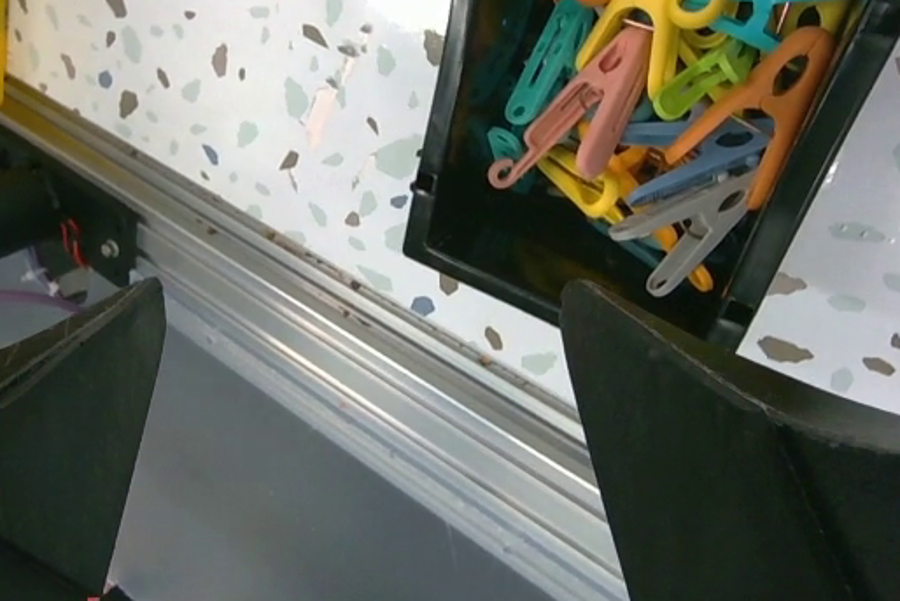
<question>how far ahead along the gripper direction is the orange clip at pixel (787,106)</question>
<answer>about 78 millimeters</answer>
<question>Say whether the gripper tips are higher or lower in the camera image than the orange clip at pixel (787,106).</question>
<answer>lower</answer>
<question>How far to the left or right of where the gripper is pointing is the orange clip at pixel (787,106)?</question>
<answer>131 millimeters right</answer>
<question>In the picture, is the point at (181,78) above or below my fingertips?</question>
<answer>above</answer>
